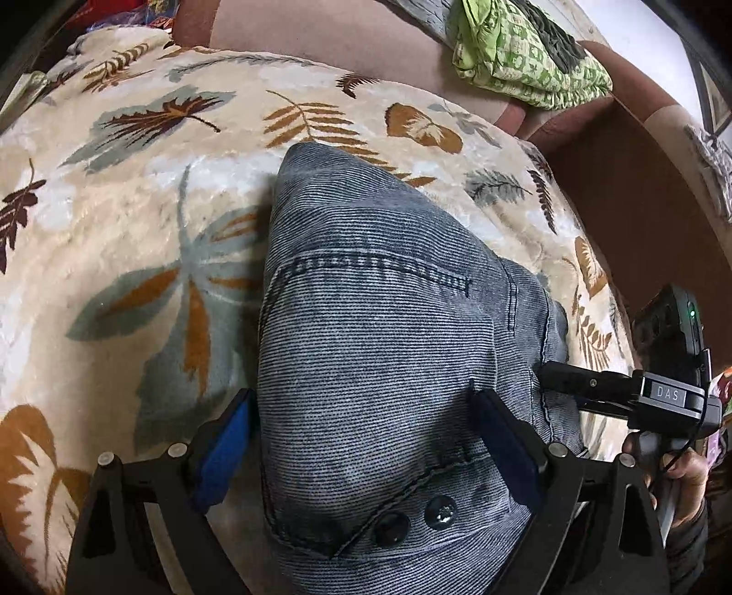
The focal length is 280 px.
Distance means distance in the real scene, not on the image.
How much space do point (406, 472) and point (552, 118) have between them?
0.826m

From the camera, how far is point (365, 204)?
109 mm

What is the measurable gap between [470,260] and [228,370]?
0.412ft

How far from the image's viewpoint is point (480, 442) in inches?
3.85

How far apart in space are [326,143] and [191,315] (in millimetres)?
184

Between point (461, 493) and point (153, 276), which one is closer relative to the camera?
point (461, 493)

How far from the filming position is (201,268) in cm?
12.5

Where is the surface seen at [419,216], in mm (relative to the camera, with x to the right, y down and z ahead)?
(24, -44, 119)

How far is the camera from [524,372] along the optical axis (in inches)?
5.18

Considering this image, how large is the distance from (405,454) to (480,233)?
203 millimetres

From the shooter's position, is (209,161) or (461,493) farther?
(209,161)

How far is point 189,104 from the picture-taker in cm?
16.3

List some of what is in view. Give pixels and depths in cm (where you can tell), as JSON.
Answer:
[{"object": "crumpled green patterned cloth", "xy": [517, 50]}, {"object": "plush cream blanket", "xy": [137, 192], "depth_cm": 11.9}]

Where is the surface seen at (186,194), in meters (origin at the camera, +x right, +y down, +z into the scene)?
(-0.107, -0.072, 0.132)

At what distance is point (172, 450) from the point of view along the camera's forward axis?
65mm

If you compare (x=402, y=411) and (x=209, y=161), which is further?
(x=209, y=161)

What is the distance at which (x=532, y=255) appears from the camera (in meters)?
0.274

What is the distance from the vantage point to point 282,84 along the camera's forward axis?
0.759ft
